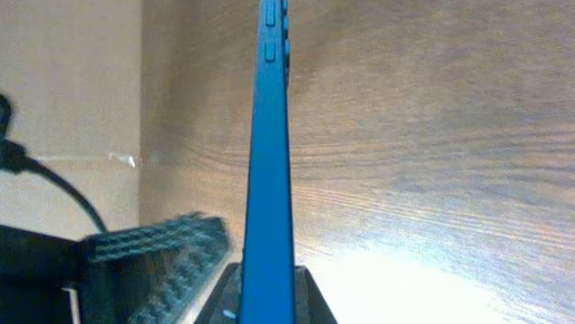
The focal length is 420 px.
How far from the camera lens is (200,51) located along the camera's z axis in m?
0.584

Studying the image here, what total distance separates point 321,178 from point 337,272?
3.11 inches

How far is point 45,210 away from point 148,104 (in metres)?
0.262

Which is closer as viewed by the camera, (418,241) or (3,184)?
(418,241)

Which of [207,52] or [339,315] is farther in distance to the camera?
[207,52]

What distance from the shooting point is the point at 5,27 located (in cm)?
69.9

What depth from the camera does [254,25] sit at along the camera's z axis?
456 mm

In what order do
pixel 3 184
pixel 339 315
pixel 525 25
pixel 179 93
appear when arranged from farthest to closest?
pixel 3 184, pixel 179 93, pixel 339 315, pixel 525 25

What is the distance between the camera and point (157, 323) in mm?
161

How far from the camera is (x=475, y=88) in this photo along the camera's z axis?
0.822ft

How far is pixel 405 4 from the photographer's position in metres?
0.290

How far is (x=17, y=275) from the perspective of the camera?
0.160 meters

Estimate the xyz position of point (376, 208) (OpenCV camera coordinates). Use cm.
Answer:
(6.6, 3.4, 31.9)

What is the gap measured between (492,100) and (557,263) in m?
0.091

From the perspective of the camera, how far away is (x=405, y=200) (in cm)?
29.6

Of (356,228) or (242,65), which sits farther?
(242,65)

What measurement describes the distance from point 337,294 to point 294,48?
0.738 ft

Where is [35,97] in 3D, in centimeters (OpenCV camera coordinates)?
(-45.1, -11.4, 72.5)

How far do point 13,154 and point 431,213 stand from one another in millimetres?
241

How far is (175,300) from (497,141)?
7.52 inches

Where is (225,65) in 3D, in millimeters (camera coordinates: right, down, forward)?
(-77, -120, 515)

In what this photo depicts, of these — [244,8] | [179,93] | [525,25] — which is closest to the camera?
[525,25]

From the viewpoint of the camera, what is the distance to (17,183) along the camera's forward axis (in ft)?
2.343
